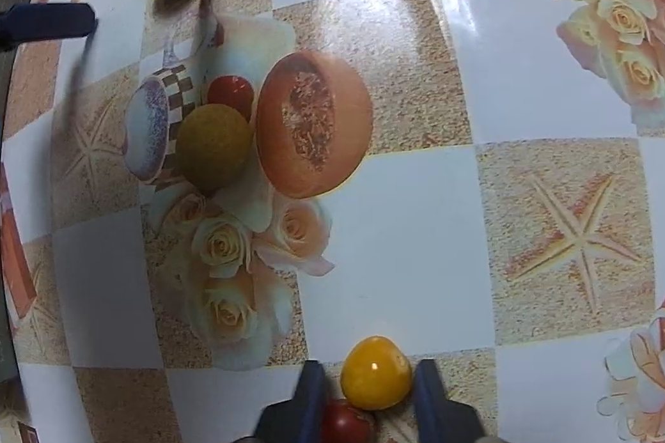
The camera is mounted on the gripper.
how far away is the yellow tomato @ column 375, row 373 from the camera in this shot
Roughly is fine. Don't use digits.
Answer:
Four inches.
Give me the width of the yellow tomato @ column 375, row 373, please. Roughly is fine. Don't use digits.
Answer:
One inch.
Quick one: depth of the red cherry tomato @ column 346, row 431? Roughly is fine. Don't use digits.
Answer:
Five inches.
